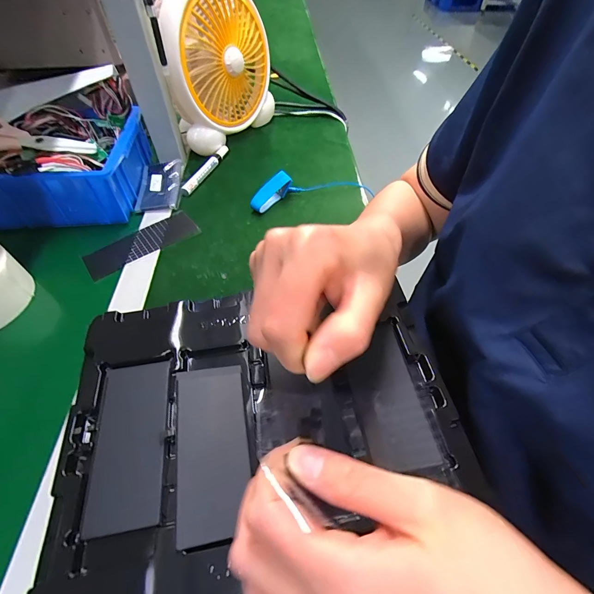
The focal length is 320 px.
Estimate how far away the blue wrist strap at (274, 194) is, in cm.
47.9
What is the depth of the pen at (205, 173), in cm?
54.3
